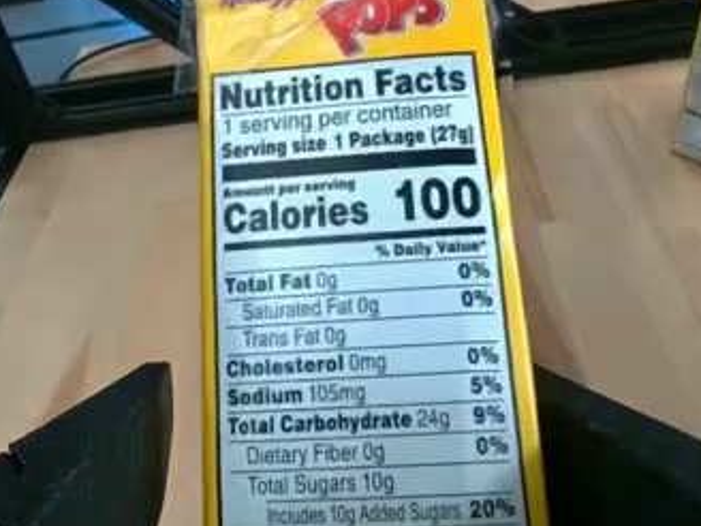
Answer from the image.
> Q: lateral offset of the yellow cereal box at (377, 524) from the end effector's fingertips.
1 mm right
